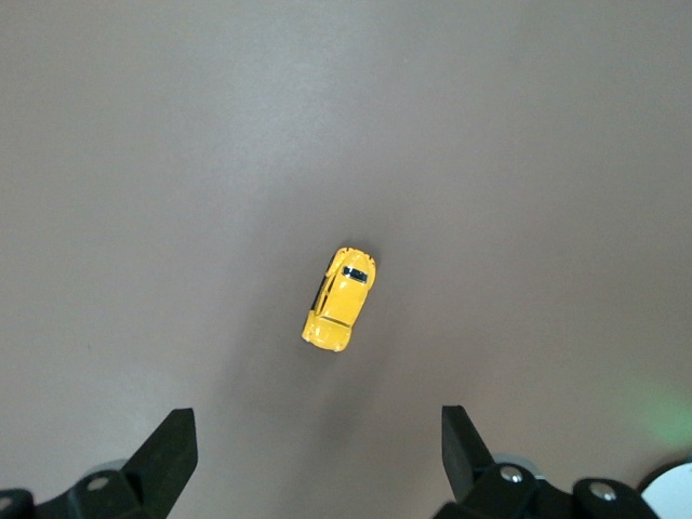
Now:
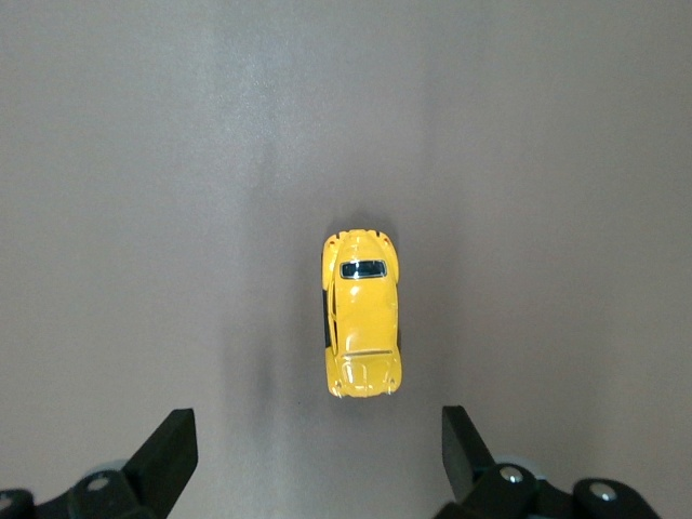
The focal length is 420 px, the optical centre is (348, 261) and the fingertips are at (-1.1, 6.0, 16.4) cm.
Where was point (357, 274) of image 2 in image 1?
[349, 275]
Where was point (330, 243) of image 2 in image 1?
[341, 252]
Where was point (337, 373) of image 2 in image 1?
[312, 327]
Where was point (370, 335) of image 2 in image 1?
[342, 312]
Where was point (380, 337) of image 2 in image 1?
[347, 315]
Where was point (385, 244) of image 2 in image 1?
[371, 266]
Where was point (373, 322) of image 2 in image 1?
[346, 306]
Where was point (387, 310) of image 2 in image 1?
[357, 302]
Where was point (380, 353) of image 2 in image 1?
[343, 324]
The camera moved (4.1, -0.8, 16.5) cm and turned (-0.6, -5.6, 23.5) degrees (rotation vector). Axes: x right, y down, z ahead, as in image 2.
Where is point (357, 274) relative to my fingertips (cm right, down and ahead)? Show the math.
Match in image 1: (349, 275)
Lens distortion: small
Without the rotation = (349, 275) rotated by (0.6, 5.6, -23.5) degrees = (394, 261)
Disparity in x = 394 − 357 = 37 px
Pixels from centre = 394 − 348 = 46 px
Depth = (focal length × move right − pixels from centre × move ahead) / disparity = (420 × 4.1 − 46 × 16.5) / 37 = (1722 − 759) / 37 = 963 / 37 = 26.0 cm
Right of the camera = (x − centre x) × depth / focal length = (357 − 348) × 26.0 / 420 = 0.6 cm
Down from the camera = (y − centre y) × depth / focal length = (274 − 261) × 26.0 / 420 = 0.8 cm
Offset = (right, down, depth) − fingertips = (0.6, 0.8, 26.0) − (-1.1, 6.0, 16.4) = (1.7, -5.2, 9.6) cm
Would the fingertips close on that exact spot? no
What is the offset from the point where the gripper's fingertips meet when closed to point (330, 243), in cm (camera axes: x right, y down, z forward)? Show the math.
Match in image 1: (341, 252)
Lens distortion: small
Without the rotation = (341, 252) rotated by (0.6, 5.6, -23.5) degrees = (377, 243)
Disparity in x = 377 − 330 = 47 px
Pixels from centre = 377 − 348 = 29 px
Depth = (focal length × move right − pixels from centre × move ahead) / disparity = (420 × 4.1 − 29 × 16.5) / 47 = (1722 − 478.5) / 47 = 1243.5 / 47 = 26.5 cm
Right of the camera = (x − centre x) × depth / focal length = (330 − 348) × 26.5 / 420 = -1.1 cm
Down from the camera = (y − centre y) × depth / focal length = (243 − 261) × 26.5 / 420 = -1.1 cm
Offset = (right, down, depth) − fingertips = (-1.1, -1.1, 26.5) − (-1.1, 6.0, 16.4) = (0.0, -7.1, 10.1) cm
Would the fingertips close on that exact spot? no
